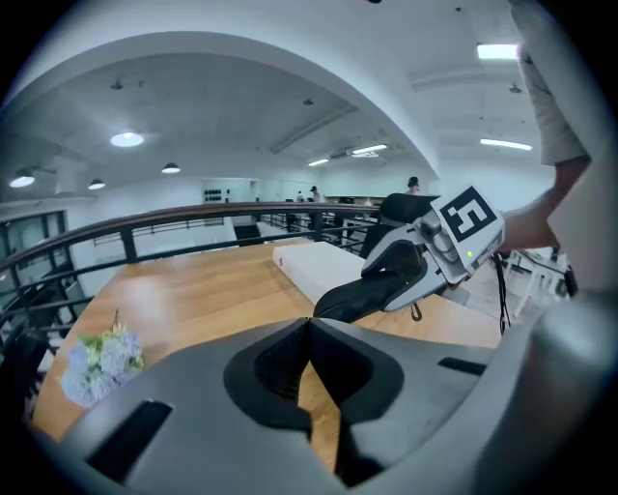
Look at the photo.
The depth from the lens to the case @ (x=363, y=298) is 0.19 m.
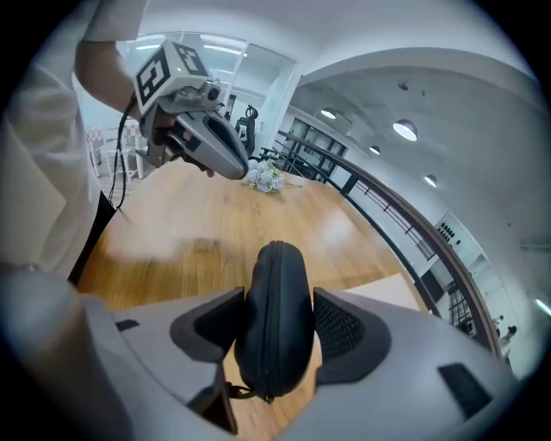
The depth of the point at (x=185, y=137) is 0.11 m.
